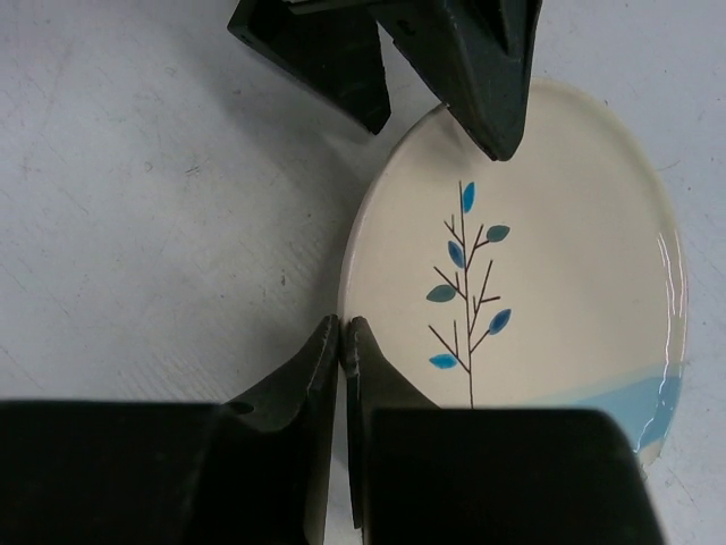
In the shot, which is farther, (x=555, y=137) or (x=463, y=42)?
(x=555, y=137)

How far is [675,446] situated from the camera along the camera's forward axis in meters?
0.24

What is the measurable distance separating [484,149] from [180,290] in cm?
14.3

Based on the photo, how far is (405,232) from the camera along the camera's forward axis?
0.18 m

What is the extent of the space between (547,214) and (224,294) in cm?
15.9

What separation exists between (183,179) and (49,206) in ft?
0.19

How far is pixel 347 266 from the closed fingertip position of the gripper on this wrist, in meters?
0.03

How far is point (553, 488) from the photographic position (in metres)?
0.03

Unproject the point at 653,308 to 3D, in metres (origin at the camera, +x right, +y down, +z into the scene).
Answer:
(0.155, 0.015, 0.234)

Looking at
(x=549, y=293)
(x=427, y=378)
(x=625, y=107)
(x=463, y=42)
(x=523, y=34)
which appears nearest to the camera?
(x=463, y=42)

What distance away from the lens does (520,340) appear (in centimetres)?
21.2

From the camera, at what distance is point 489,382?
207 mm

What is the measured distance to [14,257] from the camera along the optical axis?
0.623ft

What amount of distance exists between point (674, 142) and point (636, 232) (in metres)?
0.08

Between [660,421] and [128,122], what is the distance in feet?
1.01

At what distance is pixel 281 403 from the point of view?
78 mm

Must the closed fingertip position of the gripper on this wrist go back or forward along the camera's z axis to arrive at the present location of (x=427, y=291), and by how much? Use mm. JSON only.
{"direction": "forward", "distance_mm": 42}

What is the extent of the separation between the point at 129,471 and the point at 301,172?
0.653 feet

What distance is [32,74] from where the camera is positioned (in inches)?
7.79

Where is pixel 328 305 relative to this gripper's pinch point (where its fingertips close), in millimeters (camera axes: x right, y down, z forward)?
(-10, -4, 65)

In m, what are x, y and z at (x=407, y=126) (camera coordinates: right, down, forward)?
(0.023, -0.079, 0.230)

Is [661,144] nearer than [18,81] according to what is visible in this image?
No

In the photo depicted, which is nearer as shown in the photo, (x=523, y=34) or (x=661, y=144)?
(x=523, y=34)

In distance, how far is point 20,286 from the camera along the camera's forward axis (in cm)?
18.9

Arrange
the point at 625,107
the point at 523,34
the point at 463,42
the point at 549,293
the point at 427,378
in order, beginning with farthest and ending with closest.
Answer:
the point at 625,107
the point at 549,293
the point at 427,378
the point at 523,34
the point at 463,42

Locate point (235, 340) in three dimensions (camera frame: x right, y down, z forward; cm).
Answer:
(-5.9, 2.8, 20.4)

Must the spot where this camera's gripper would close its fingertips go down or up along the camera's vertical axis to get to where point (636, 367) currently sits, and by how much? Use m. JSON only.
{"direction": "down", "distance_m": 0.030}
